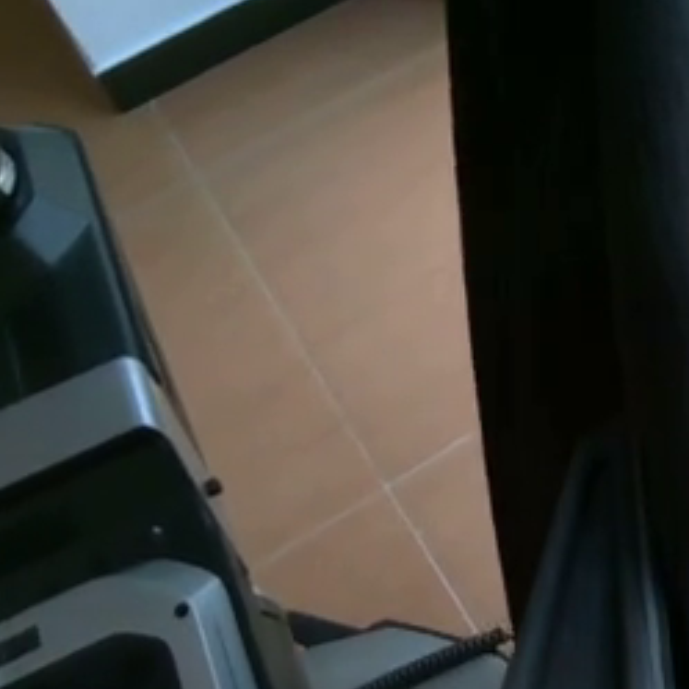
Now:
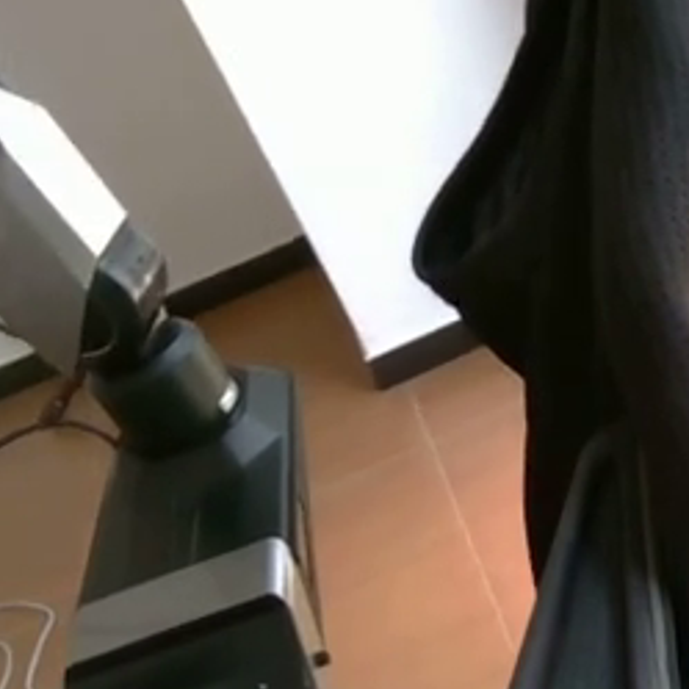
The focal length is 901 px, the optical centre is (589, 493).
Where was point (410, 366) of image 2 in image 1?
[155, 82]
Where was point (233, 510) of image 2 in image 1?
[56, 324]
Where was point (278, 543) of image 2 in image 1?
[130, 363]
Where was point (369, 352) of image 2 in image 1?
[97, 64]
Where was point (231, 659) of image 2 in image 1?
[109, 504]
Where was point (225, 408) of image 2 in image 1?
[5, 190]
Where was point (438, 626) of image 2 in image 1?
[249, 388]
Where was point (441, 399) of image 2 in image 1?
[198, 122]
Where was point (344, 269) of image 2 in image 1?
out of view
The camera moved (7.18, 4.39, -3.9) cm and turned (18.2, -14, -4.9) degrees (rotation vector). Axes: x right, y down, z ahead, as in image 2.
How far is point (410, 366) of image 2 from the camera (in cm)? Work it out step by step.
Same point in image 1: (155, 82)
Lens distortion: too large to triangulate
Depth by eye ≈ 200.1 cm
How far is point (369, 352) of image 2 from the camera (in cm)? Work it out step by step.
Same point in image 1: (97, 64)
Lens distortion: too large to triangulate
Depth by eye ≈ 195.2 cm
